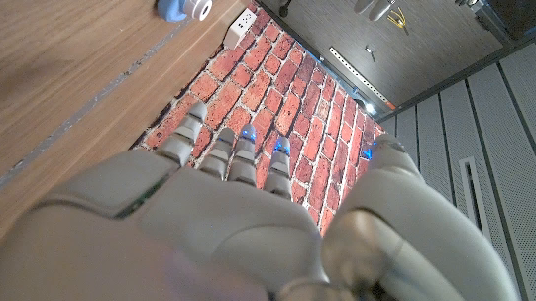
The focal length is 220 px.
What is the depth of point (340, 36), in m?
1.902
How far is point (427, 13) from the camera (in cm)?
158.7
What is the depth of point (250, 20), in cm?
76.9
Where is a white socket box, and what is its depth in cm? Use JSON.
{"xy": [240, 21], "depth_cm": 73.6}
